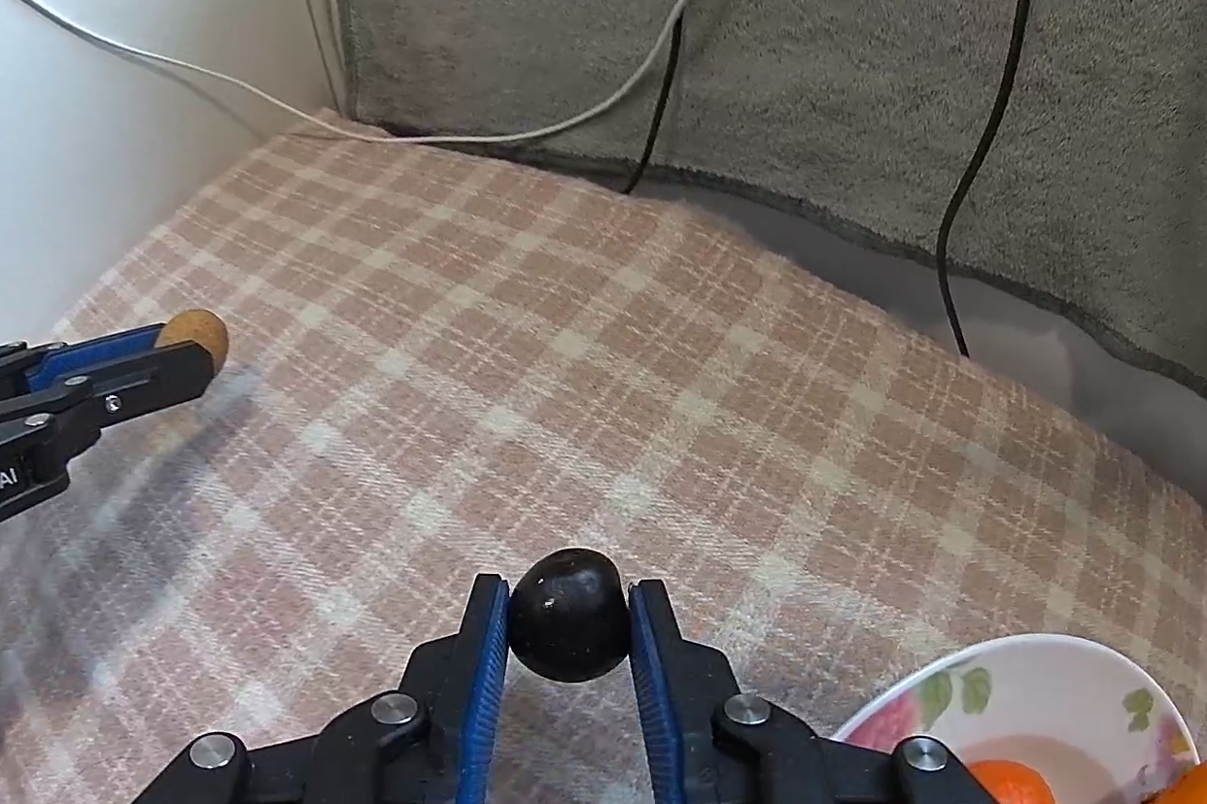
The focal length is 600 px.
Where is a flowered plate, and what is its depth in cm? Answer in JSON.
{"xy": [992, 683], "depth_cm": 11.1}
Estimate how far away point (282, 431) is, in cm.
19.6
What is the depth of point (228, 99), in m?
0.272
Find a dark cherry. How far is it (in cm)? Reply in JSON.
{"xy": [566, 604], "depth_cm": 11.2}
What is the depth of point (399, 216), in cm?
25.7
